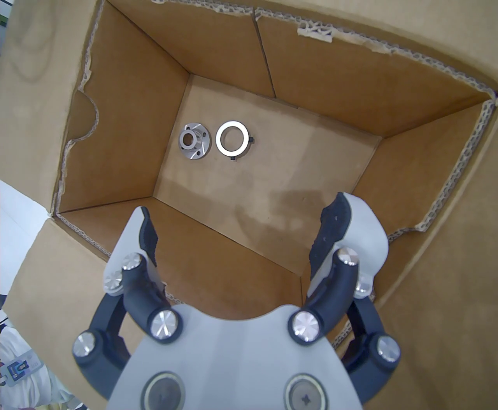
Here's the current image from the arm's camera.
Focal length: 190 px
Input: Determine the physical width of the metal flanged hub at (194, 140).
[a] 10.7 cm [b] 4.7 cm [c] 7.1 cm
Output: [b]
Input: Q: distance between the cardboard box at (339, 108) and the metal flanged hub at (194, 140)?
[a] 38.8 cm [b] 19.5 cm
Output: [b]
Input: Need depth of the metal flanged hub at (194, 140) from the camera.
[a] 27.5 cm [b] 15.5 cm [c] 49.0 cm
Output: [a]
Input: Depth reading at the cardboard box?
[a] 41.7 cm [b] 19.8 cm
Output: [b]
